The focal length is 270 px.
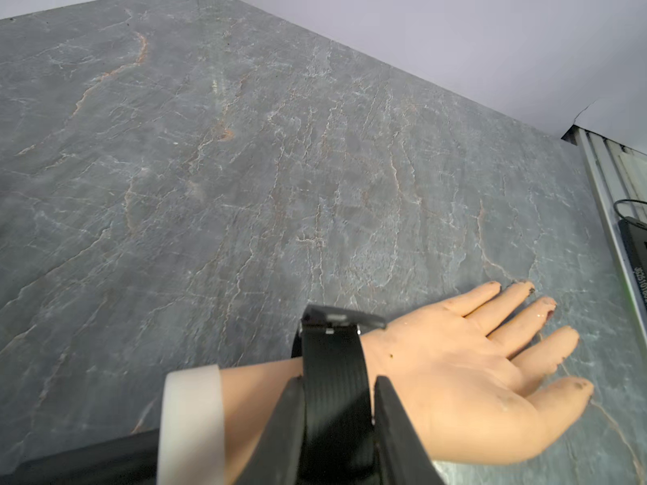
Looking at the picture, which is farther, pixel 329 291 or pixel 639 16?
pixel 639 16

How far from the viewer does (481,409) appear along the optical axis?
124mm

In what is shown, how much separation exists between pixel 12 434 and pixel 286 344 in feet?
0.425

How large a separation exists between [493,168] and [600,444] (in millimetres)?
258

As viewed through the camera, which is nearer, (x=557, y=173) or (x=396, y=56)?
(x=557, y=173)

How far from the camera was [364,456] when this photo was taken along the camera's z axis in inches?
2.49

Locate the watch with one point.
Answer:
(334, 361)

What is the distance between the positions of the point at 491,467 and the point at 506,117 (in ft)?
1.461

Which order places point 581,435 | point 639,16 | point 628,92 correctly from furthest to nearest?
point 628,92 > point 639,16 > point 581,435

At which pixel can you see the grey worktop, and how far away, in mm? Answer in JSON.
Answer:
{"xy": [233, 188], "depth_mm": 236}

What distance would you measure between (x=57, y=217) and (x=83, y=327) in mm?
86

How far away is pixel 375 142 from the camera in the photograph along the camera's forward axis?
0.312m

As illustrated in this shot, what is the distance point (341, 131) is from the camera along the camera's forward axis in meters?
0.312

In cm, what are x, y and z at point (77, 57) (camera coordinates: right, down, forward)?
(-26.8, -18.9, 30.2)

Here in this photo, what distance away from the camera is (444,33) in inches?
16.72

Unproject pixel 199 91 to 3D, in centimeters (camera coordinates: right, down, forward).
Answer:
(-13.9, -16.0, 30.8)

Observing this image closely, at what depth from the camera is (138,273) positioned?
182mm

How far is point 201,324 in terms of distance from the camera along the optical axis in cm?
17.1

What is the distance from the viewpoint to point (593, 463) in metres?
0.162
